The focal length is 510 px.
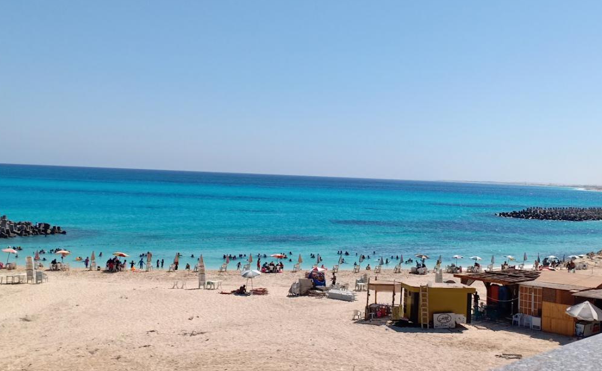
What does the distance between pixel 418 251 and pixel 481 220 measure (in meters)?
37.3

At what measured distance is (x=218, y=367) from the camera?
13.3 m

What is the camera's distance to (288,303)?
71.7 ft

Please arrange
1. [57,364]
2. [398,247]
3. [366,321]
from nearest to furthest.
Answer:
[57,364] < [366,321] < [398,247]

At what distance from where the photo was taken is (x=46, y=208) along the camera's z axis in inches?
2805

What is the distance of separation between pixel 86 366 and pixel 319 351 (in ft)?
20.5

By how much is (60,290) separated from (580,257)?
125 ft

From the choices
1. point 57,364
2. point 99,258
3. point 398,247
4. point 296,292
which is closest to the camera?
point 57,364

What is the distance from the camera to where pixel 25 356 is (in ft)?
47.4

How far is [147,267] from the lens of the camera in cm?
3175

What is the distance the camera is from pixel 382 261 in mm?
37928

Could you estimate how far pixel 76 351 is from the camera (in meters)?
14.8

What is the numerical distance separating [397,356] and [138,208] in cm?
6610

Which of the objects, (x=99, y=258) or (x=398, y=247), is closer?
(x=99, y=258)

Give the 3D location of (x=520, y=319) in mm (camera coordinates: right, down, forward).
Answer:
(8066, 4928, 18291)

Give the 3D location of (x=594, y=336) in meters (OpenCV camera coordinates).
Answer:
(1.22, 0.63, 2.05)

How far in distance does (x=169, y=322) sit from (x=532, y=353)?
12033mm

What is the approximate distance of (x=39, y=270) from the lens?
28.4 meters

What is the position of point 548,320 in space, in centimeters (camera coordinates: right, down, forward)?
(870, 475, 1743)

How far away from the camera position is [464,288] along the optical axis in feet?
59.6

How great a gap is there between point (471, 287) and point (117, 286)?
16865mm

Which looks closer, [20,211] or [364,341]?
[364,341]

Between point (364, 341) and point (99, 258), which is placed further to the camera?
point (99, 258)
